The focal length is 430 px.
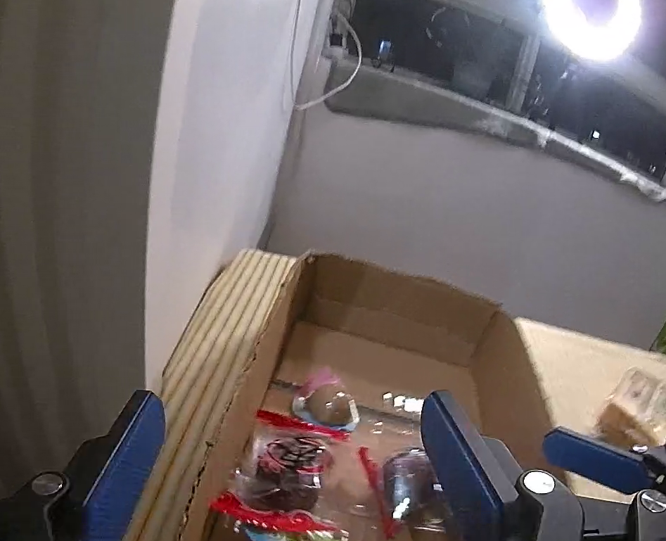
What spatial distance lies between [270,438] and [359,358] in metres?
0.117

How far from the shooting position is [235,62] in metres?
0.255

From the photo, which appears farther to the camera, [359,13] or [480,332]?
[359,13]

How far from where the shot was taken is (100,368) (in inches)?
8.00

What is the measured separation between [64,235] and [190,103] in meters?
0.084

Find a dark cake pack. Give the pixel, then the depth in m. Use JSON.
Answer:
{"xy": [287, 461], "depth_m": 0.192}

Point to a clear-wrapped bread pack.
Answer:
(642, 412)

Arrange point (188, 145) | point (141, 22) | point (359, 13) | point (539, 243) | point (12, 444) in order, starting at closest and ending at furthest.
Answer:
1. point (141, 22)
2. point (188, 145)
3. point (12, 444)
4. point (539, 243)
5. point (359, 13)

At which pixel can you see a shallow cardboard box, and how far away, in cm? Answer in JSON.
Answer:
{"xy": [406, 285], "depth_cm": 32.5}

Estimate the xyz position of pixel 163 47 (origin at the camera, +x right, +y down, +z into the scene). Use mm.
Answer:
(-57, -78, 128)

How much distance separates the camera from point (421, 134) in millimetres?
760

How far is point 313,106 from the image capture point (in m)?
0.742

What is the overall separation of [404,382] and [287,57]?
1.320 feet

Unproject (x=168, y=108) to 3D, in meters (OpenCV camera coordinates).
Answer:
(-0.062, -0.063, 0.149)

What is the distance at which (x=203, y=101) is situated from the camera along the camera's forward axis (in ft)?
0.679

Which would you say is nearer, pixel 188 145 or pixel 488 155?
pixel 188 145

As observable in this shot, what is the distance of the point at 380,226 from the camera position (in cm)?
84.8

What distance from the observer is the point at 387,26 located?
4.330 feet

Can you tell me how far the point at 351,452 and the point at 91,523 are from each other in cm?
19.5

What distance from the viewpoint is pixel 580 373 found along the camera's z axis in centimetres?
38.2
